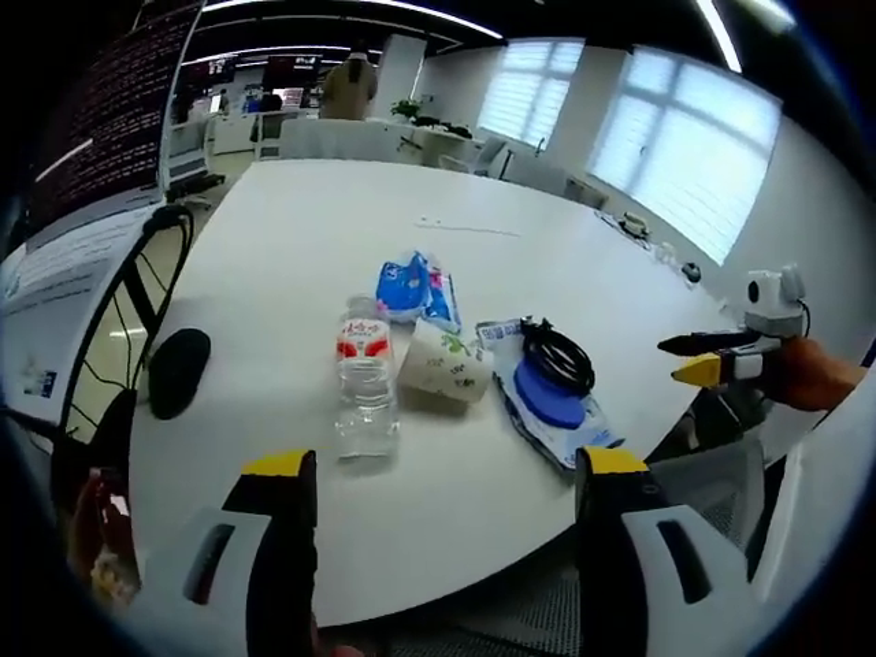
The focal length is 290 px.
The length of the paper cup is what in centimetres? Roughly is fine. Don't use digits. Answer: eight centimetres
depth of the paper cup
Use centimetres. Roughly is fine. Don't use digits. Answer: twenty-five centimetres
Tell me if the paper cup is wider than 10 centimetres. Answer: nope
